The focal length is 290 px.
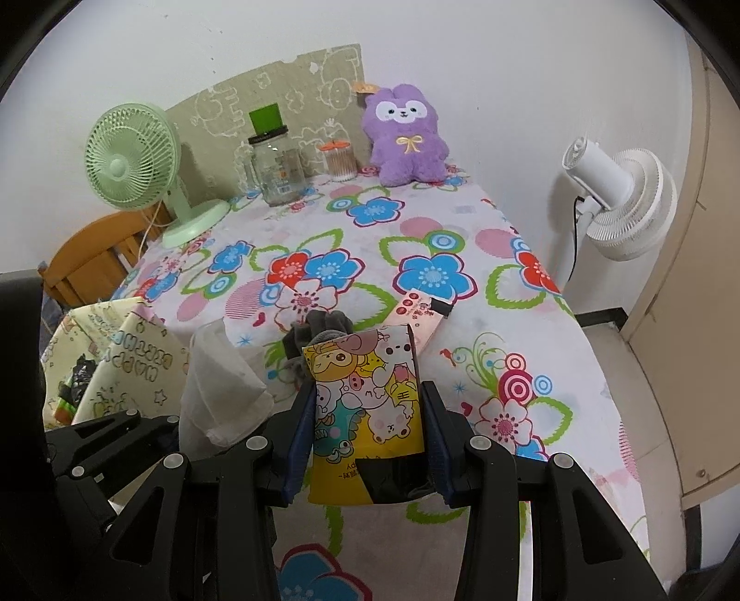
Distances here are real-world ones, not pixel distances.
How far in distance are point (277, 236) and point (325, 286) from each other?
0.16 meters

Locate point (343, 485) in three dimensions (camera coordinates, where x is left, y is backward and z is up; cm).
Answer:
(0.9, -9.0, -6.1)

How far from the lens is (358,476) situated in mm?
90

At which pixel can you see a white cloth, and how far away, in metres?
[218, 393], 0.102 metres

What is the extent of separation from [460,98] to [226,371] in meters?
0.63

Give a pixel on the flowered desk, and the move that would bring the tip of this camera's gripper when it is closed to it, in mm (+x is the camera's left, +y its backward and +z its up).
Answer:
[463,241], offset (-109, -180, 124)

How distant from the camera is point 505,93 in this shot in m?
0.41

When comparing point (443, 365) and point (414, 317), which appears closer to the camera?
point (443, 365)

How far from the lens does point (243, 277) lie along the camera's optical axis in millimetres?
333

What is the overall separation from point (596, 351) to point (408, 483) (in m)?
1.26

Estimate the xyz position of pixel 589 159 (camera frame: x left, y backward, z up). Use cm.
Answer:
(-42.5, -35.7, 30.2)

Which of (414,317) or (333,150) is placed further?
(333,150)

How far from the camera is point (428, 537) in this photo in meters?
0.12

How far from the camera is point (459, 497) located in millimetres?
63

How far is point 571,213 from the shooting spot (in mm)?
613

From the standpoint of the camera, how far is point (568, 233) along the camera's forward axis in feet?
2.17

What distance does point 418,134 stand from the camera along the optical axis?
0.40 meters

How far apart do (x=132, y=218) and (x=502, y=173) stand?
3.136 ft

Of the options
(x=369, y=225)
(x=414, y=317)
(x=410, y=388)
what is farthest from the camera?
(x=369, y=225)

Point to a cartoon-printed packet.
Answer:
(368, 398)
